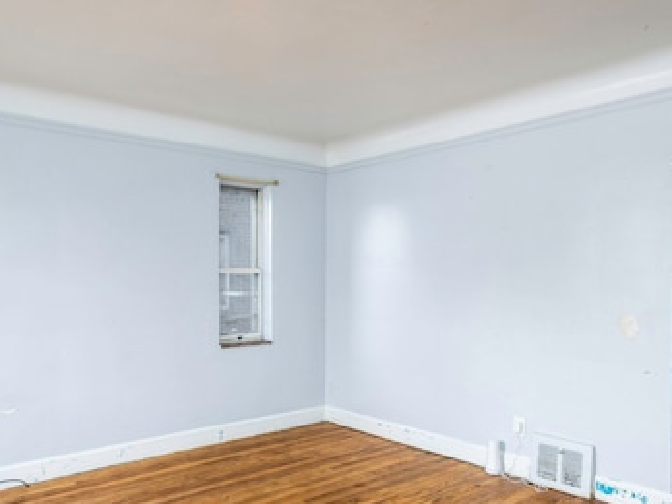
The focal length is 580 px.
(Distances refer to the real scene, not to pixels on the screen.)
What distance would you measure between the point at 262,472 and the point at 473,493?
1.44m

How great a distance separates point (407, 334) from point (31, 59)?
3.17 m

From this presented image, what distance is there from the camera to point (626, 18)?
2746 mm

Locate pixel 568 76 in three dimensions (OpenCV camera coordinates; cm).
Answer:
(139, -104, 353)

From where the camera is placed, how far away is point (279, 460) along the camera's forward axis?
167 inches

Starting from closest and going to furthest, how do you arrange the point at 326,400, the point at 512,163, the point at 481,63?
the point at 481,63 < the point at 512,163 < the point at 326,400

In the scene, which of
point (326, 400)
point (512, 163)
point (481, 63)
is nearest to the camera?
point (481, 63)

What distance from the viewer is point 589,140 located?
356cm

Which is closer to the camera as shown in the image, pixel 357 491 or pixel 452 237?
pixel 357 491

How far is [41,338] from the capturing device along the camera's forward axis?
3.88 meters

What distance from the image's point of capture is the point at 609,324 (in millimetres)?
3417

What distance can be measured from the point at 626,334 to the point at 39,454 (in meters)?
3.78

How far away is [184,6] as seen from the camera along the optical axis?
8.81 ft

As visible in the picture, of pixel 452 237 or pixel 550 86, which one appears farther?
pixel 452 237

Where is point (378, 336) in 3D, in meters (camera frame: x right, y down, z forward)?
(0.37, 0.73, 4.95)

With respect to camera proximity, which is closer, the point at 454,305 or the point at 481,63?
the point at 481,63

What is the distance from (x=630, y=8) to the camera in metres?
2.64

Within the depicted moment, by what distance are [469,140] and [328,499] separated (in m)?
2.64

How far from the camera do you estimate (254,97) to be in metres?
4.05

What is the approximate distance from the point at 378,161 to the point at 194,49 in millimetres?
2128

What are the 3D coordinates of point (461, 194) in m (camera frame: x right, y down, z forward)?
(0.93, -0.41, 4.30)

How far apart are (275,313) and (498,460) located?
2.22m

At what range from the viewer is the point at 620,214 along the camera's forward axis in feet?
11.1
